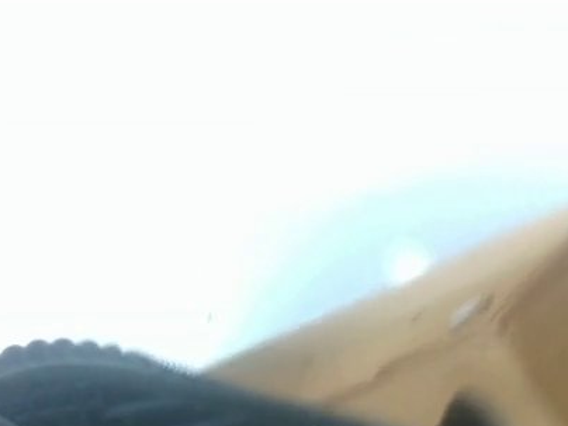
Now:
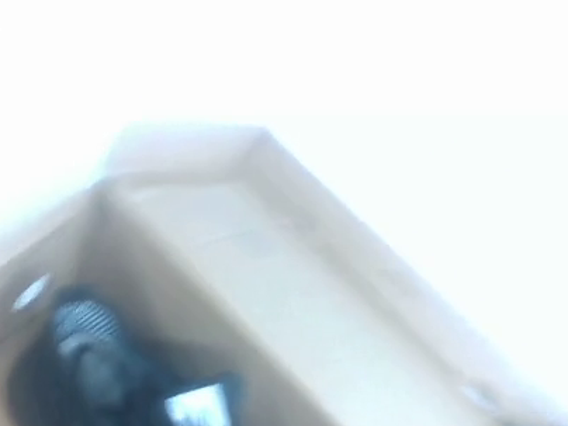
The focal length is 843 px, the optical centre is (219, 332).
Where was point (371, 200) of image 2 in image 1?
out of view
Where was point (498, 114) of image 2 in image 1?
out of view
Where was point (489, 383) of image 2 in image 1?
out of view
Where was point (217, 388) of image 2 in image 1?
out of view
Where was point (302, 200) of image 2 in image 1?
out of view
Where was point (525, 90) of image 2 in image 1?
out of view
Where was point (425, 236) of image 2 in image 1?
out of view
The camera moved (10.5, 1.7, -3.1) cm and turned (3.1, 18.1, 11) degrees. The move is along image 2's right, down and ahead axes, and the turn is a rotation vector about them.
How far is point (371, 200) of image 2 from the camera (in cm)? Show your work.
Match in image 1: out of view, so can't triangulate
Estimated depth ≈ 70.0 cm
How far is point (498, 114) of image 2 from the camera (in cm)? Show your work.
Match in image 1: out of view, so can't triangulate
Estimated depth ≈ 60.1 cm
